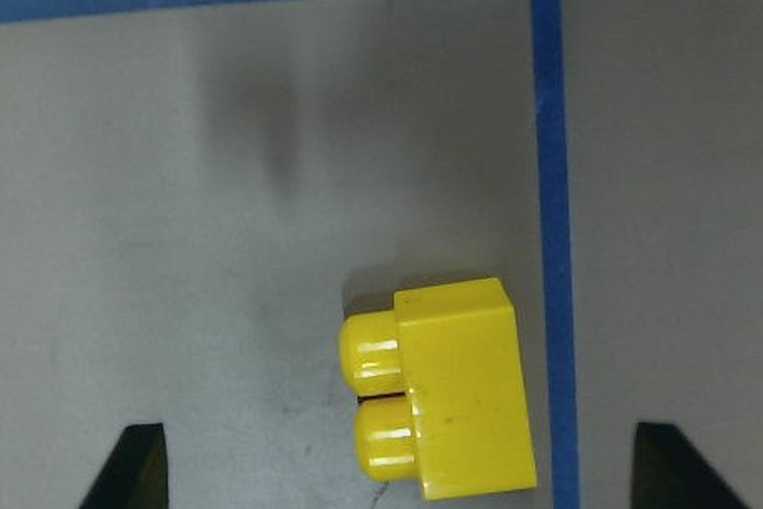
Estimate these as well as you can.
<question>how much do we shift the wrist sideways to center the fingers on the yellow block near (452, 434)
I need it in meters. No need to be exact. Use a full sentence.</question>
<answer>The lateral move that lines the hand up with the yellow block near (452, 434) is 0.02 meters right.</answer>
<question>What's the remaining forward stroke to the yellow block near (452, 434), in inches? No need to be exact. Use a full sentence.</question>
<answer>Counting only the direction the gripper points, the yellow block near (452, 434) is ahead of the jaw tips by 3 inches.</answer>
